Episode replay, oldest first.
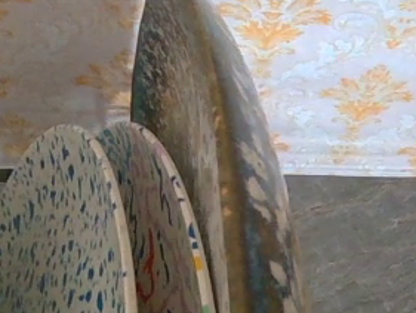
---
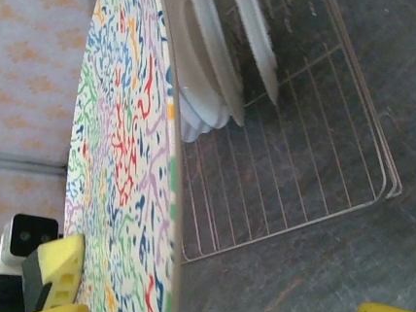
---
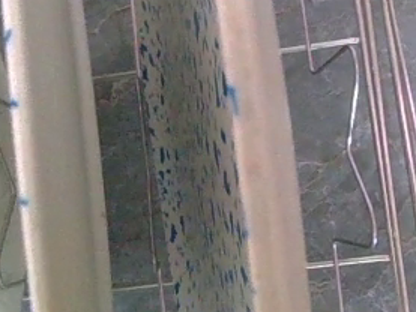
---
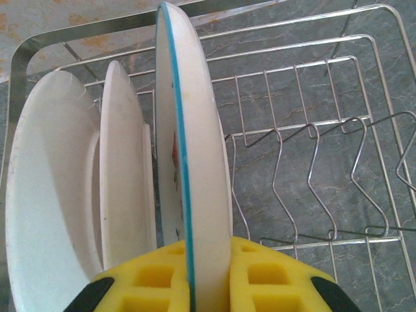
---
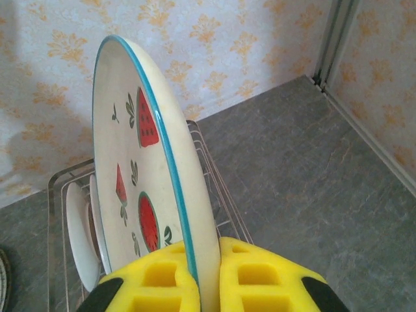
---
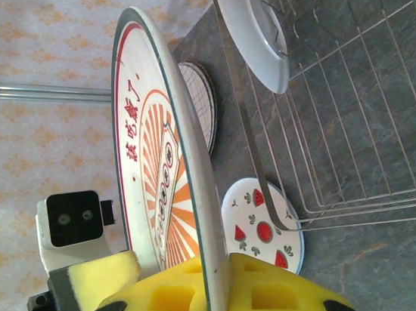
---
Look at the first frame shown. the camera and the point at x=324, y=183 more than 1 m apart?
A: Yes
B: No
B
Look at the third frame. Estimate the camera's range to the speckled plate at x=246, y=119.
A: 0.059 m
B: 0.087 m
A
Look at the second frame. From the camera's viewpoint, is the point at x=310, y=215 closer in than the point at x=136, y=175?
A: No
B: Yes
A
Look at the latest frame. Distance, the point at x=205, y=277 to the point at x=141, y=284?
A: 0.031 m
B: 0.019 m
B
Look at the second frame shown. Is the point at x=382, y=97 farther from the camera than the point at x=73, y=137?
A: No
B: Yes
B
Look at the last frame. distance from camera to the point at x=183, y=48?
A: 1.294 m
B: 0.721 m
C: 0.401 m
B
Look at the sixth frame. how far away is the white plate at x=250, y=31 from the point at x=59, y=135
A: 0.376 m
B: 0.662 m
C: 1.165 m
B
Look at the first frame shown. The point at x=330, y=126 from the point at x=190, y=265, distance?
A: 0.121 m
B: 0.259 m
B
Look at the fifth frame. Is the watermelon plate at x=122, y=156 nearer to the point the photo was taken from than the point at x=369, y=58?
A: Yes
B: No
A
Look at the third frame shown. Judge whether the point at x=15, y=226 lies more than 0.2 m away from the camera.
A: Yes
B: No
A
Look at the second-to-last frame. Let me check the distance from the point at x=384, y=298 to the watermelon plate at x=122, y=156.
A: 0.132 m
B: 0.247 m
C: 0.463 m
C
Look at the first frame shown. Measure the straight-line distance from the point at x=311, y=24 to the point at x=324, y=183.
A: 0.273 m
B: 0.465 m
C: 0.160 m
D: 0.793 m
C
